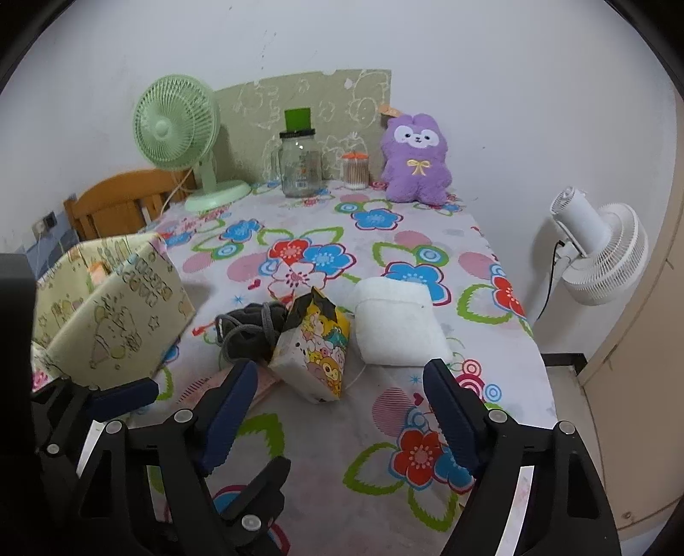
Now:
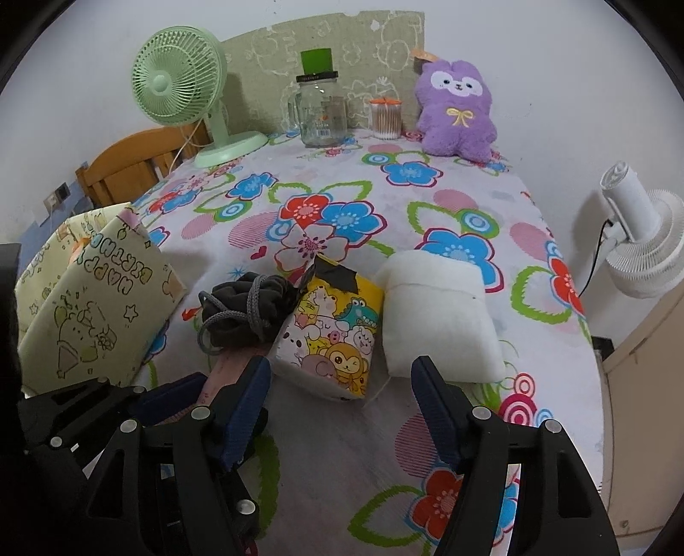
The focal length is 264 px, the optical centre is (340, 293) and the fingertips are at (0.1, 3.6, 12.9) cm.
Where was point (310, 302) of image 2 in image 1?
[311, 322]
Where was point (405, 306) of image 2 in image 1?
[370, 315]
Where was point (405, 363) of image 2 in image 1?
[373, 353]
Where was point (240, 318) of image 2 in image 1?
[257, 330]
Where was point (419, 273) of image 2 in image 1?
[379, 291]
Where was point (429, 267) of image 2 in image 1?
[387, 287]
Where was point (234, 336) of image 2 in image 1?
[250, 346]
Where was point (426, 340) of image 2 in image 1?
[388, 337]
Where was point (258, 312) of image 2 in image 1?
[272, 325]
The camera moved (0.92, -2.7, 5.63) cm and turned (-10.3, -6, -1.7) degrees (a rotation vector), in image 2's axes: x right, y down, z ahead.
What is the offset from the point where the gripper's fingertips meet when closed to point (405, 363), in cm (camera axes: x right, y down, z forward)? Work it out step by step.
Same point in image 1: (373, 353)
Lens distortion: small
Without the rotation = (373, 353) rotated by (10.3, 6, 1.7) degrees = (399, 306)
Disparity in y = 306 - 363 = -57 px
Pixels from centre = 306 - 293 = 13 px
Depth = (focal length · move down - pixels from centre · move ahead) / disparity = (264 · (-2.7) - 13 · 5.63) / (-57) = (-712.8 - 73.19) / (-57) = -785.99 / (-57) = 13.8 cm
Right of the camera ≈ 3.6 cm
Down from the camera ≈ 3.9 cm
From the fingertips = (right, down, depth) - fingertips = (3.6, 3.9, 13.8) - (0.1, 3.6, 12.9) = (3.5, 0.3, 0.9) cm
Would closing now pinch that exact spot? maybe
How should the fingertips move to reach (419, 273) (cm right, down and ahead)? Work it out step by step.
Same point in image 1: (379, 291)
Lens distortion: small
Without the rotation = (379, 291) rotated by (10.3, 6, 1.7) degrees = (410, 244)
Disparity in y = 244 - 273 = -29 px
Pixels from centre = 244 - 293 = -49 px
Depth = (focal length · move down - pixels from centre · move ahead) / disparity = (264 · (-2.7) - (-49) · 5.63) / (-29) = (-712.8 - (-275.87)) / (-29) = -436.93 / (-29) = 15.1 cm
Right of the camera ≈ 4.7 cm
Down from the camera ≈ -1.2 cm
From the fingertips = (right, down, depth) - fingertips = (4.7, -1.2, 15.1) - (0.1, 3.6, 12.9) = (4.6, -4.8, 2.2) cm
Would closing now pinch that exact spot? no
